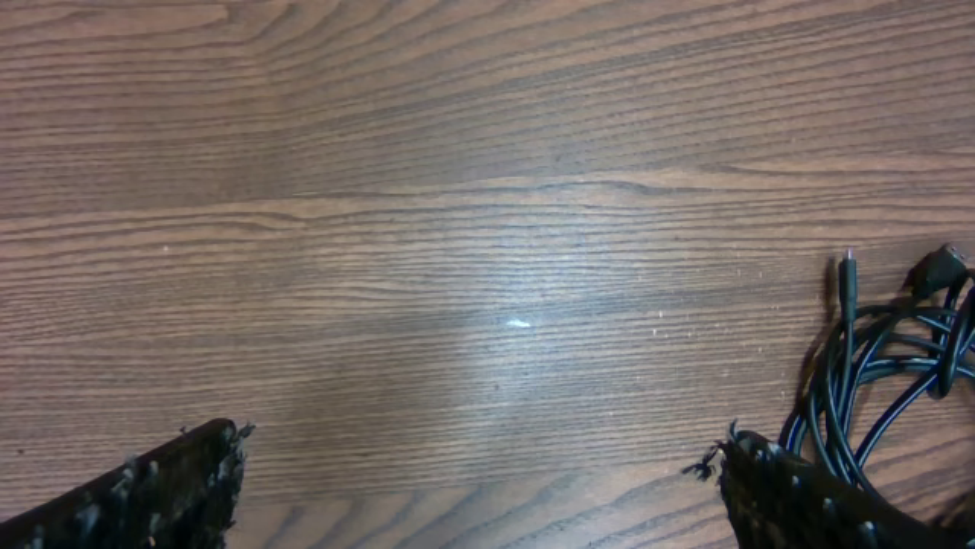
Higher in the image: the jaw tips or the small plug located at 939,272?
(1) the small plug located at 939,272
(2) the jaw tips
1
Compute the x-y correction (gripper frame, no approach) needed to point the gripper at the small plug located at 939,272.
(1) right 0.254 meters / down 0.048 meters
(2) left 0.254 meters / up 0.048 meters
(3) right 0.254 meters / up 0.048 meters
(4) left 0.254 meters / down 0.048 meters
1
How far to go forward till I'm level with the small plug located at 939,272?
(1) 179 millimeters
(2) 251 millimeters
1
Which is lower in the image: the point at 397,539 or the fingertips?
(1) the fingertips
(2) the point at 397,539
2
